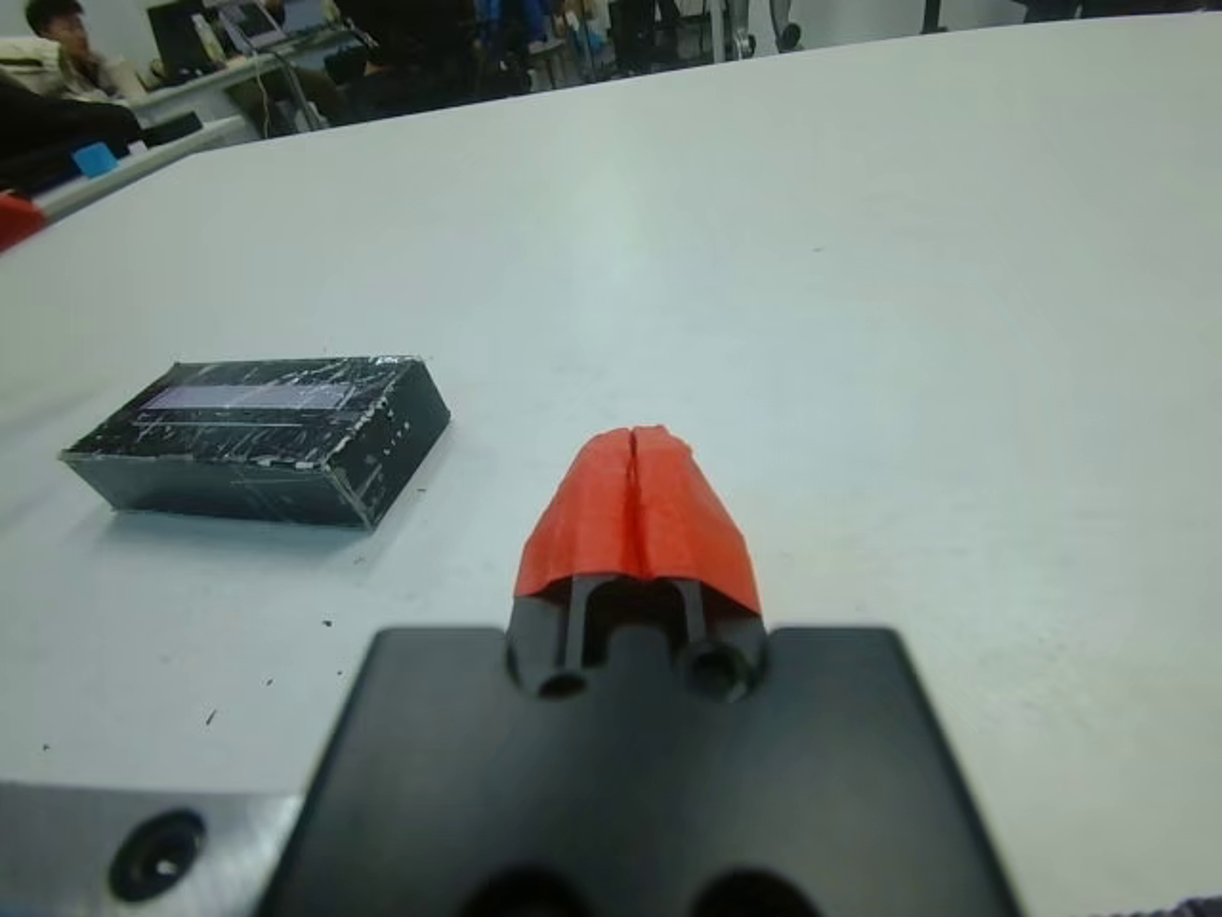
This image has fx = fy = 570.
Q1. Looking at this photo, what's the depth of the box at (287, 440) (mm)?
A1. about 166 mm

